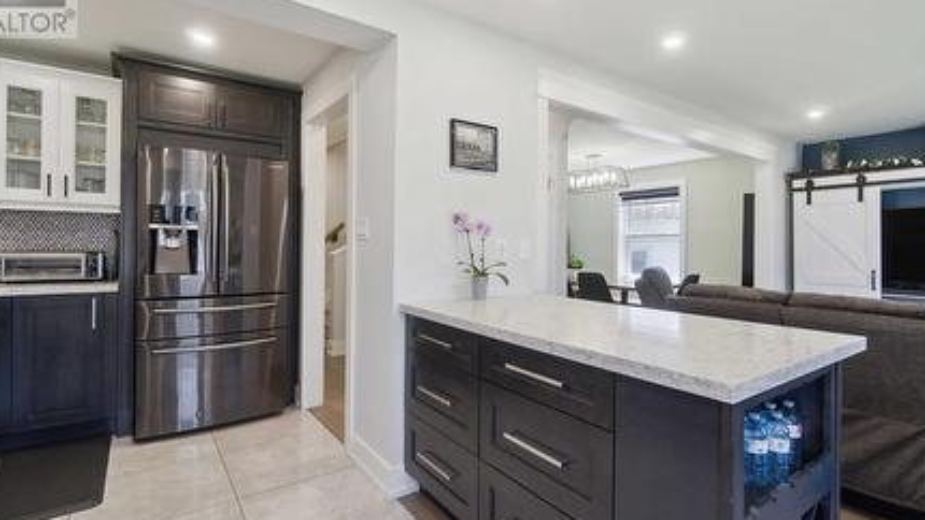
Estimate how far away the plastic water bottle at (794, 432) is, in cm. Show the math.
Endpoints: (787, 398), (798, 469)
Physical span: about 20.6 cm
Apparent span = sqrt((798 - 787)^2 + (469 - 398)^2) = 72 px
Focal length: about 460 px
Distance from the camera = focal length * physical span / apparent span = 460 * 20.6 / 72 = 131.6 cm
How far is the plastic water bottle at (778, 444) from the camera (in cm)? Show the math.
Endpoints: (775, 404), (782, 483)
Physical span: about 21.0 cm
Apparent span = sqrt((782 - 775)^2 + (483 - 404)^2) = 79 px
Distance from the camera = focal length * physical span / apparent span = 460 * 21.0 / 79 = 122.3 cm
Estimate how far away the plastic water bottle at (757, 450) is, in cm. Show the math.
Endpoints: (755, 411), (755, 489)
Physical span: about 20.3 cm
Apparent span = 489 - 411 = 78 px
Distance from the camera = focal length * physical span / apparent span = 460 * 20.3 / 78 = 119.7 cm
